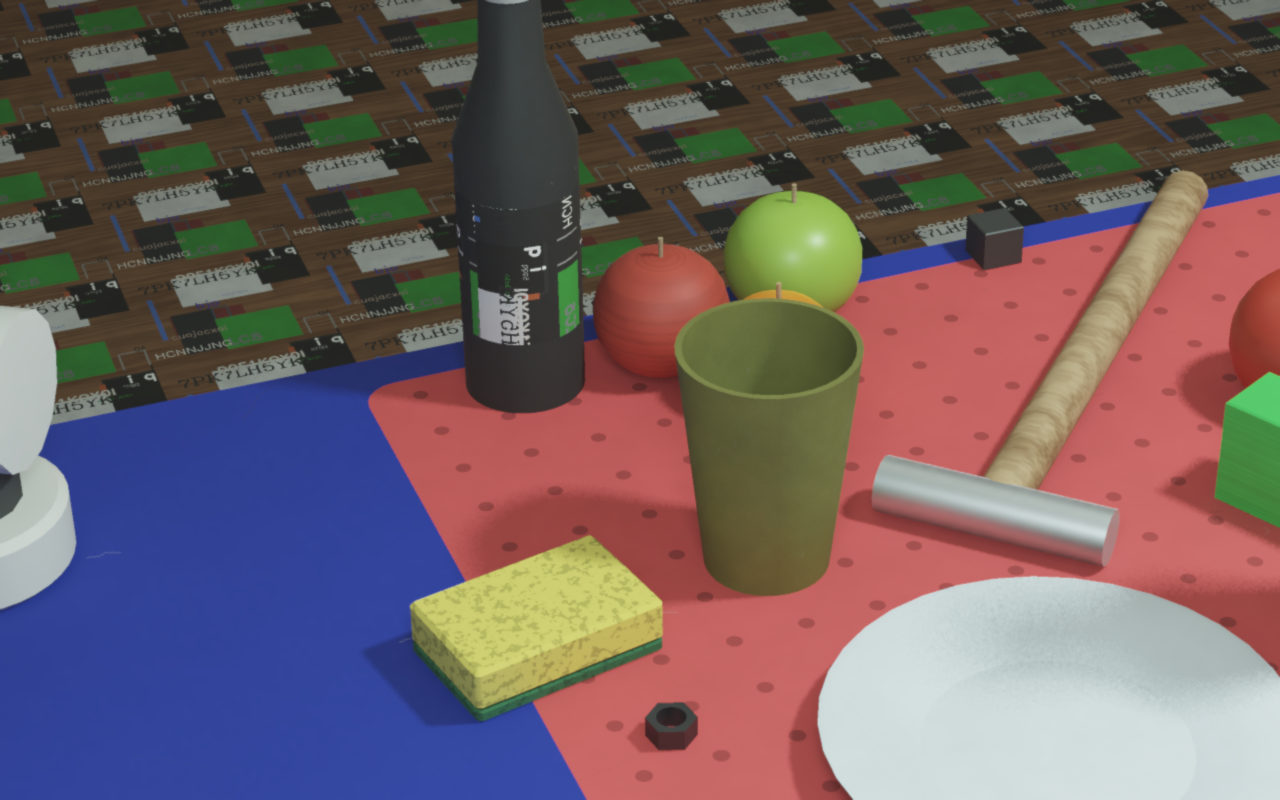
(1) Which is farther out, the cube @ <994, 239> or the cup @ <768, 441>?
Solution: the cube
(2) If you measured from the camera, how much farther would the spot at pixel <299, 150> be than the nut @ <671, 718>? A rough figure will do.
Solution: 1.7 metres
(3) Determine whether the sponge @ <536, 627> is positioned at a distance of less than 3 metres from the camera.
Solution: yes
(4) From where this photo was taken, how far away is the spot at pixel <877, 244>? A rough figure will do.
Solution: 2.7 metres
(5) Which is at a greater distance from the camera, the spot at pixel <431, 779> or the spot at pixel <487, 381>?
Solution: the spot at pixel <487, 381>
